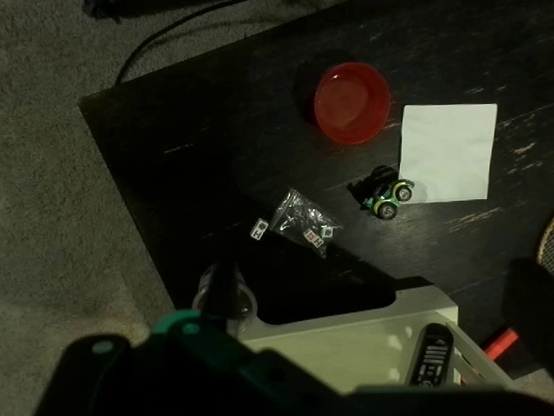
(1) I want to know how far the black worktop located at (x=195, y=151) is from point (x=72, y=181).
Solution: 0.537m
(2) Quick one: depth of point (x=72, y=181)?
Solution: 1.196m
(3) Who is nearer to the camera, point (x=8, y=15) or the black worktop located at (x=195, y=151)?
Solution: the black worktop located at (x=195, y=151)
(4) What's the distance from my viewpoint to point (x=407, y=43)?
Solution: 0.800m
